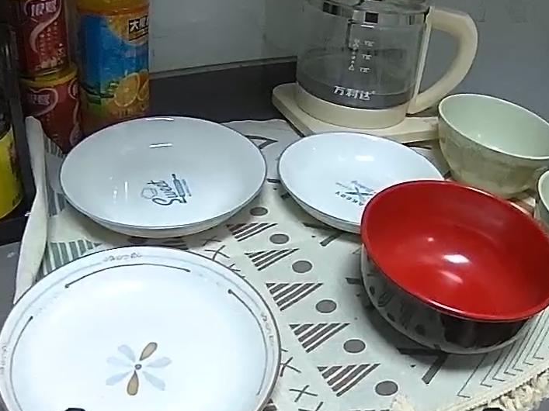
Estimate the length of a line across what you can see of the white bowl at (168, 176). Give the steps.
Actual size ≈ 19.9 cm
Edges: (60, 177), (265, 177)
Size in pixels = 265 − 60 = 205 px
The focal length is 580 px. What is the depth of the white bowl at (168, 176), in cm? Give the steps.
Distance = focal length × actual size ÷ size in pixels = 580 × 19.9 ÷ 205 = 56.3 cm
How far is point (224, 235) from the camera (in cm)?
53.3
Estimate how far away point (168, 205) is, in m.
0.553
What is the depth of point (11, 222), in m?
0.488
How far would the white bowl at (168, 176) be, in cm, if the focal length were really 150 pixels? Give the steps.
Distance = focal length × actual size ÷ size in pixels = 150 × 19.9 ÷ 205 = 14.6 cm
